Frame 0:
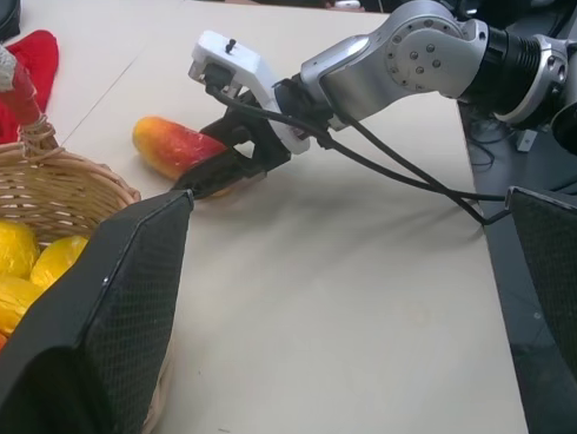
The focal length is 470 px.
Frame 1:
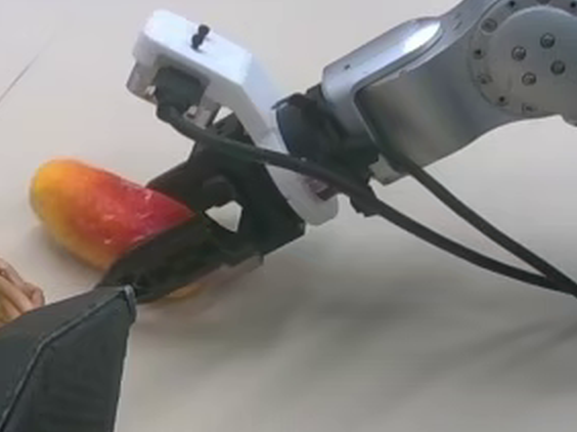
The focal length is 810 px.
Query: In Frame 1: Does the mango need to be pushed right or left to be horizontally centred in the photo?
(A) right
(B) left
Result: A
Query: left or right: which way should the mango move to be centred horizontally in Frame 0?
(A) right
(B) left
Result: A
